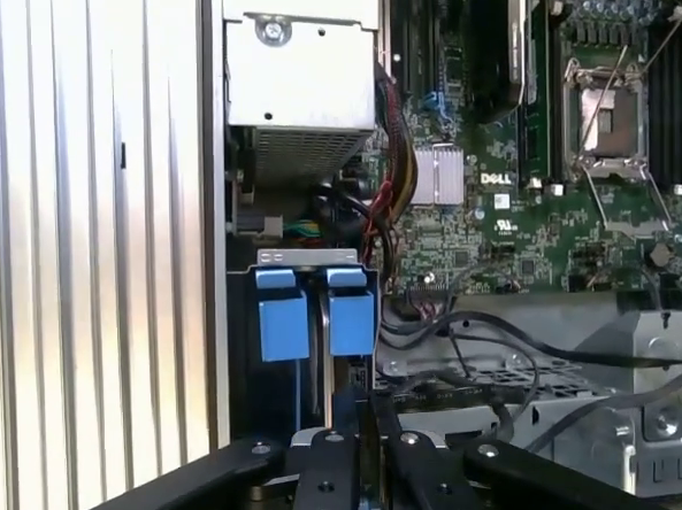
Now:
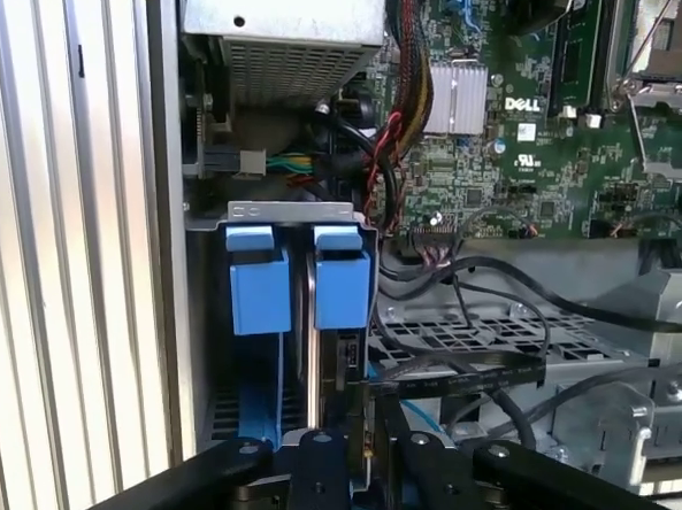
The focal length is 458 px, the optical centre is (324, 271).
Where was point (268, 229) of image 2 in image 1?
[290, 271]
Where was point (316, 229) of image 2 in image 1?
[329, 271]
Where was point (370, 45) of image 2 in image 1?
[366, 130]
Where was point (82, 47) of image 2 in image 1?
[125, 145]
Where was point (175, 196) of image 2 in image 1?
[219, 246]
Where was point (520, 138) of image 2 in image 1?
[497, 206]
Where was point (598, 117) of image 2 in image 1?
[561, 187]
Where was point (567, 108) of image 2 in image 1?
[533, 180]
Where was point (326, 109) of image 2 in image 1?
[329, 185]
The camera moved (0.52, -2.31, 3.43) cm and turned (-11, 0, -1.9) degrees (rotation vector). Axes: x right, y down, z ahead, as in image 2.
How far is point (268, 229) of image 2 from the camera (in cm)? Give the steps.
Same point in image 1: (290, 271)
Lens distortion: small
Without the rotation = (290, 271) rotated by (11, 0, 1.9) degrees = (291, 181)
Parallax in y = 181 - 229 = -48 px
Pixels from centre = 181 - 271 = -90 px
Depth = (focal length · move down - pixels from centre · move ahead) / parallax = (458 · (-2.31) - (-90) · 3.43) / (-48) = (-1057.98 - (-308.7)) / (-48) = -749.28 / (-48) = 15.6 cm
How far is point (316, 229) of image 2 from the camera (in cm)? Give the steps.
Same point in image 1: (329, 271)
Lens distortion: small
Without the rotation = (329, 271) rotated by (11, 0, 1.9) degrees = (331, 182)
Parallax in y = 182 - 229 = -47 px
Pixels from centre = 182 - 271 = -89 px
Depth = (focal length · move down - pixels from centre · move ahead) / parallax = (458 · (-2.31) - (-89) · 3.43) / (-47) = (-1057.98 - (-305.27)) / (-47) = -752.71 / (-47) = 16.0 cm
